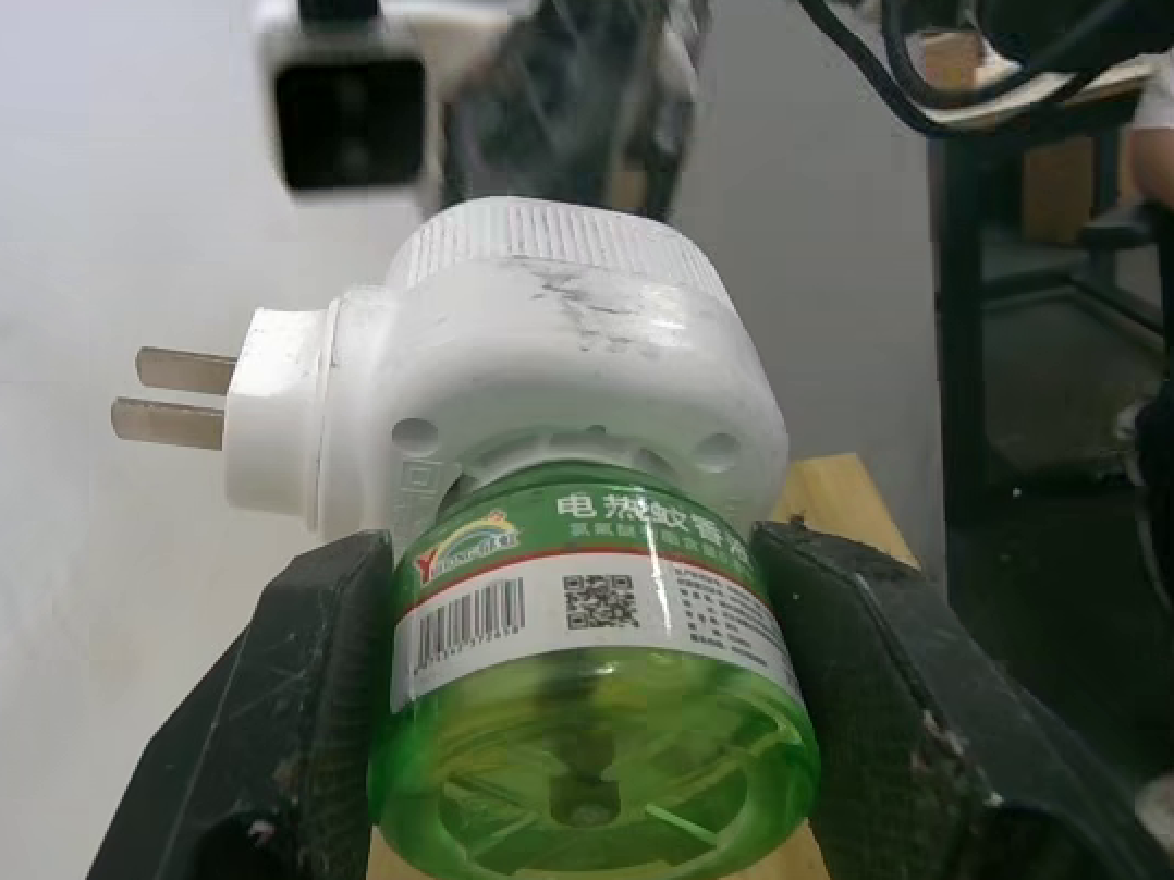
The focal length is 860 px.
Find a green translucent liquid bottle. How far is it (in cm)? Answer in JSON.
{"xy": [597, 735], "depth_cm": 7.1}
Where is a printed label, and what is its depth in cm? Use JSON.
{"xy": [554, 567], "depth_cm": 7.4}
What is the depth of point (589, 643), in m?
0.068
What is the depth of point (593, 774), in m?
0.075
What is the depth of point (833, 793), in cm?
7.6
